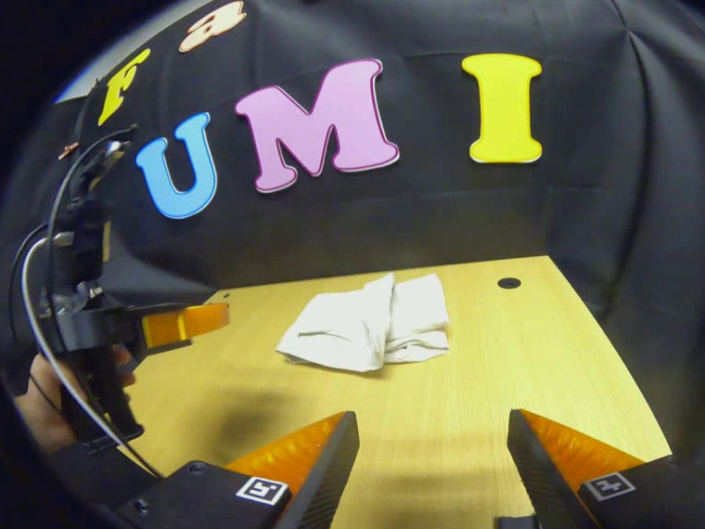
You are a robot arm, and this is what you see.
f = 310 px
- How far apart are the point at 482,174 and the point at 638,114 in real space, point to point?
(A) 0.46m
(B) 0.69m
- (A)
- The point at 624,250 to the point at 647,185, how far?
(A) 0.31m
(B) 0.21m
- (B)
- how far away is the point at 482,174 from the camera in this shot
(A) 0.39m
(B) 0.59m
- (B)
